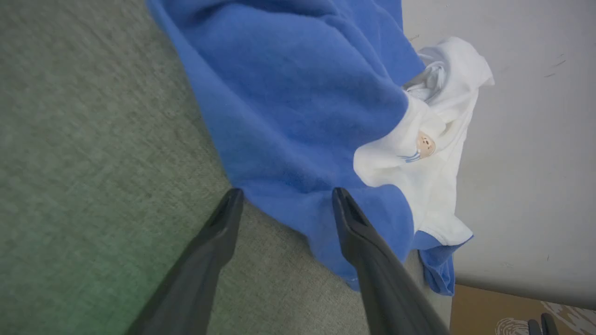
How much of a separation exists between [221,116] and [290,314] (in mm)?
123

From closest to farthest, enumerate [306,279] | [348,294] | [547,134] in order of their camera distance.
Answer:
[306,279] → [348,294] → [547,134]

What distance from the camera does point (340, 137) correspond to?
122mm

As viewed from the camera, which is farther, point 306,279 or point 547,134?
point 547,134

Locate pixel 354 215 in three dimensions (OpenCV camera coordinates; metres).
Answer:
(0.022, 0.020, 0.089)

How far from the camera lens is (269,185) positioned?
0.366ft

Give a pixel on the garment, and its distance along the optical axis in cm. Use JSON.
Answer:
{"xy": [298, 107], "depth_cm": 10.6}

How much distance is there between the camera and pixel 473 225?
0.711 m

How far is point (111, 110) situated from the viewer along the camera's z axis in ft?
0.272

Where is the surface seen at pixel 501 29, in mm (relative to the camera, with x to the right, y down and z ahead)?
(349, -229, 371)

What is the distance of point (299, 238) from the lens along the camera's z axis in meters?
0.142

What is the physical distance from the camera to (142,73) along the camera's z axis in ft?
0.291

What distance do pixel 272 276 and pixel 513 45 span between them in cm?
53.5

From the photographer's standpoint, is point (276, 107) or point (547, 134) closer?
point (276, 107)

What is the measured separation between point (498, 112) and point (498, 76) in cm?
8.3

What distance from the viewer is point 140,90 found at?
0.088 meters

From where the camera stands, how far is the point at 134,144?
0.288 feet

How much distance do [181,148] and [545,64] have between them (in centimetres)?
57.8
